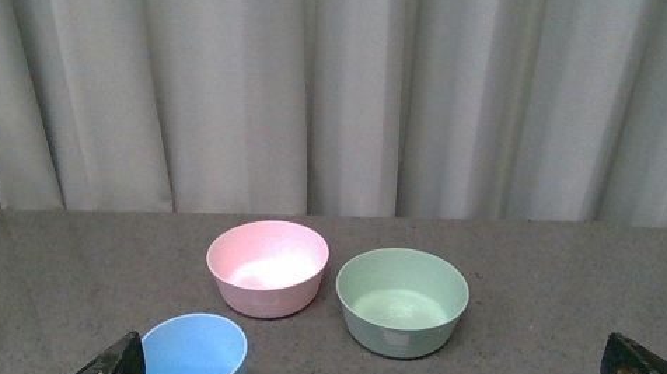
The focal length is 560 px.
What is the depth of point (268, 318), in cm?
53.5
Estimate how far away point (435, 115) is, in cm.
67.6
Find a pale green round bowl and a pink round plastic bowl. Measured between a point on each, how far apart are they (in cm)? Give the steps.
Pale green round bowl: at (404, 296), depth ≈ 55.2 cm
Pink round plastic bowl: at (266, 264), depth ≈ 60.3 cm
Difference across the image ≈ 14.3 cm
Depth difference = 60.3 - 55.2 = 5.1 cm
Total distance = √(difference across the image² + depth difference²) = √(14.3² + 5.1²) = 15.2 cm
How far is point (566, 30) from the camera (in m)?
0.623
